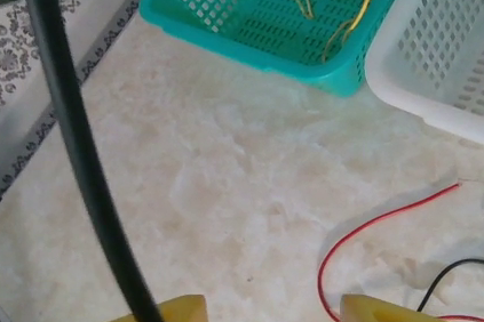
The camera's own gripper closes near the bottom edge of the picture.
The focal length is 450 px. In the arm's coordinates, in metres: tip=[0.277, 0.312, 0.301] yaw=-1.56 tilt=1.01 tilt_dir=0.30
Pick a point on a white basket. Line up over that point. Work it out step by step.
White basket: pixel (452, 59)
Spot straight below the gripper: (274, 317)
Offset right in the image ≈ 0.059 m
Offset up in the image ≈ 0.243 m
Image right, in the arm's axes = (cos(yaw), sin(yaw)) = (cos(-1.56), sin(-1.56)) = (0.011, -1.000)
Image up, in the arm's axes = (-sin(yaw), cos(yaw)) = (1.000, 0.011)
Move = offset right · image right + offset up · image up = 0.059 · (0.011, -1.000) + 0.243 · (1.000, 0.011) = (0.244, -0.056) m
Goal = tip + move = (0.277, 0.312) + (0.244, -0.056) = (0.521, 0.256) m
Length of the move = √(0.244² + (-0.056)²) = 0.250 m
Lined up before the move (within 0.02 m)? 0.250 ≥ 0.02, so no
